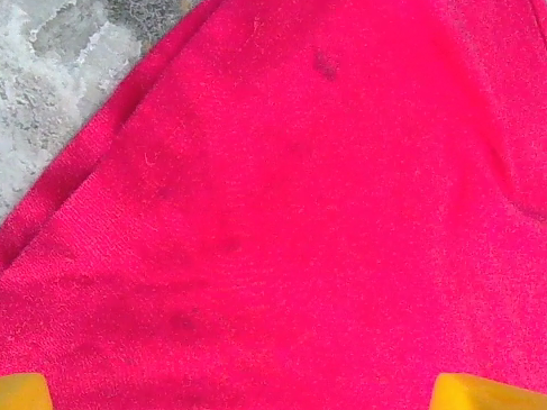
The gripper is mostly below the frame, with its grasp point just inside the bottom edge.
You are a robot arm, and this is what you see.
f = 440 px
Q1. What's the z-distance of the red cloth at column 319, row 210 from the camera?
A1. 7.2 inches

Q2. What is the lateral distance, with direction, from the gripper tips to the red cloth?
A2. right: 1.3 inches

